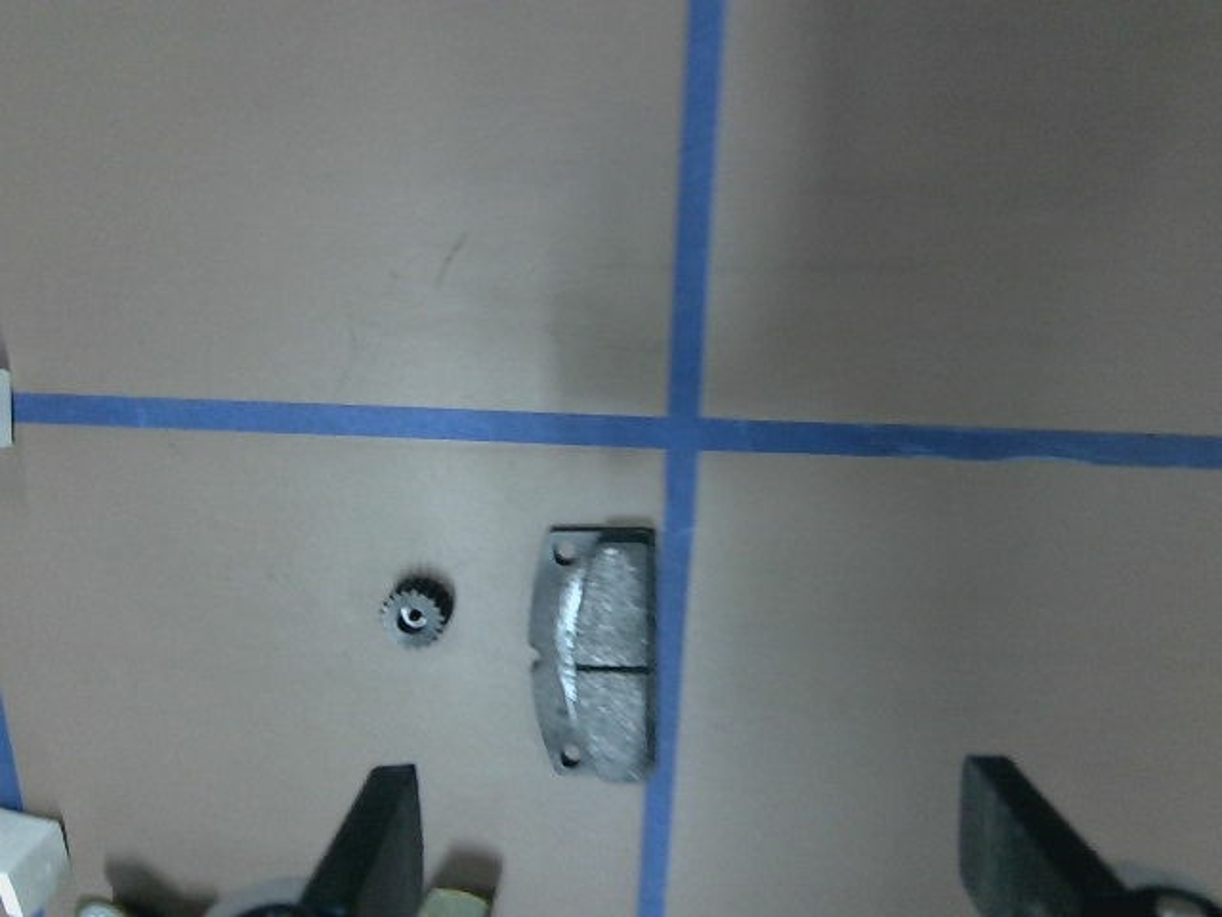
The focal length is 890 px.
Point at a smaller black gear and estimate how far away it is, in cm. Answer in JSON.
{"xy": [417, 610], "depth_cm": 28.9}
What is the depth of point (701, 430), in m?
0.266
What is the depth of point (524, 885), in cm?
31.8
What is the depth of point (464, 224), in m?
0.254
